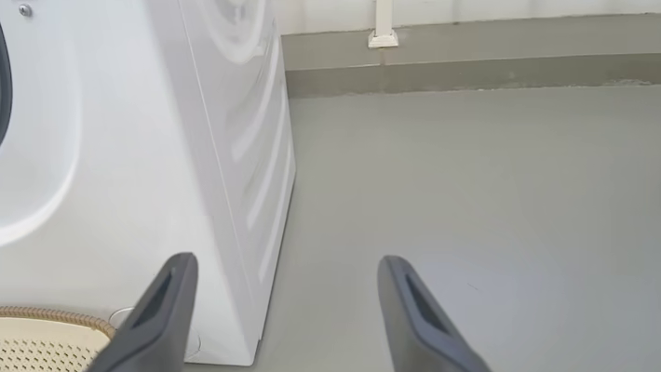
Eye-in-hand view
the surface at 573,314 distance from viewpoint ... 51.7 centimeters
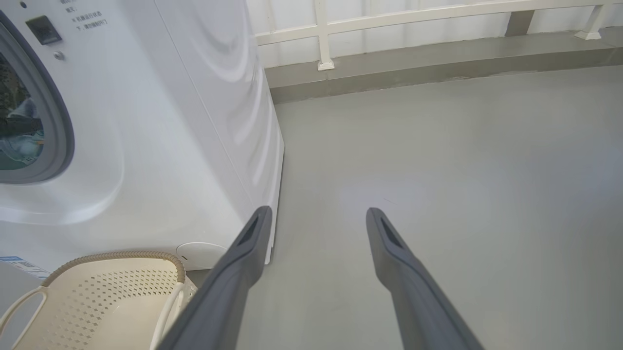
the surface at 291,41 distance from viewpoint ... 83.5 centimeters
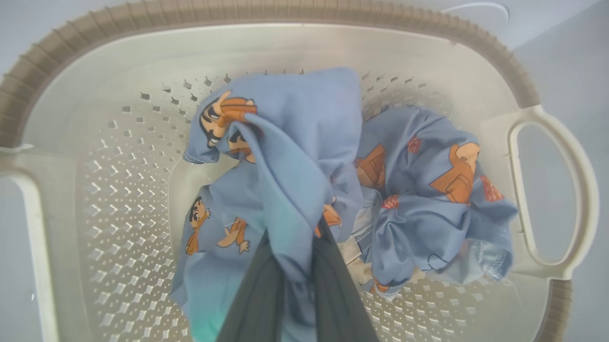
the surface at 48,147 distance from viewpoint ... 12.9 centimeters
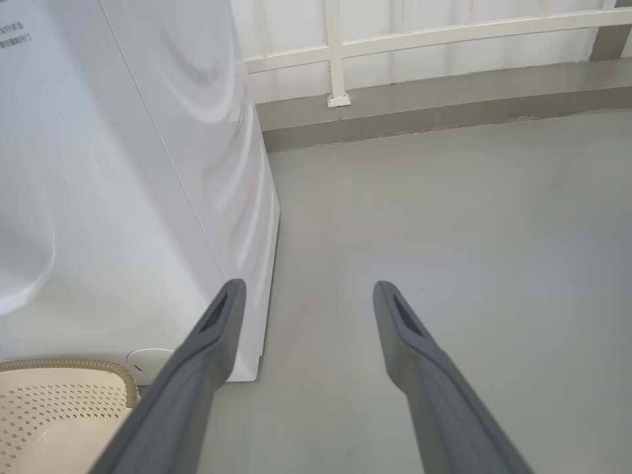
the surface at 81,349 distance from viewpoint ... 36.0 centimeters
